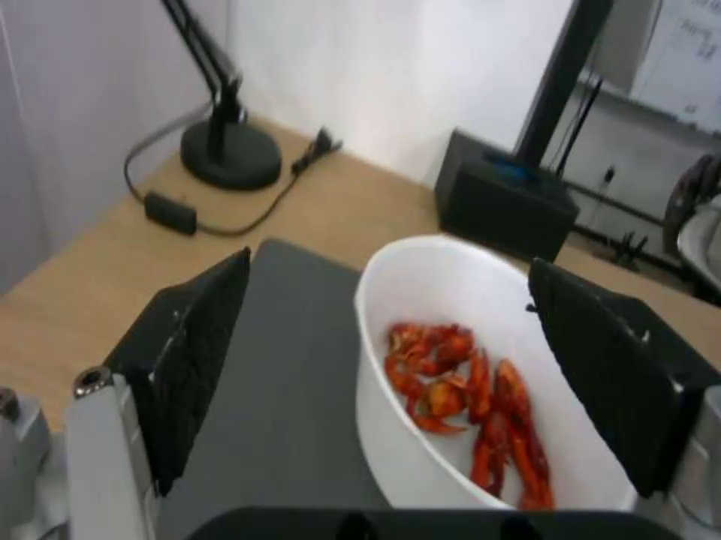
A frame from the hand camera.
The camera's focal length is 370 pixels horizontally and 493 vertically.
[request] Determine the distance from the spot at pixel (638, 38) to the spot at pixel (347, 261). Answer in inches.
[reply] 60.8
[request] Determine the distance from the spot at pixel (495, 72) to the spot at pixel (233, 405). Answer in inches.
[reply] 22.0
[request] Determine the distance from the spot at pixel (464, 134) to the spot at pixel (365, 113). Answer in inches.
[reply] 7.1
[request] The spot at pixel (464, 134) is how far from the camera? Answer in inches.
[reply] 25.4
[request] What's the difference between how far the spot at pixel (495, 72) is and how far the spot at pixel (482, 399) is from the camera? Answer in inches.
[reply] 10.3
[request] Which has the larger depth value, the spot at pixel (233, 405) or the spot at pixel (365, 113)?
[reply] spot at pixel (365, 113)
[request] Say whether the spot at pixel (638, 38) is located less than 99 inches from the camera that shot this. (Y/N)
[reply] Y
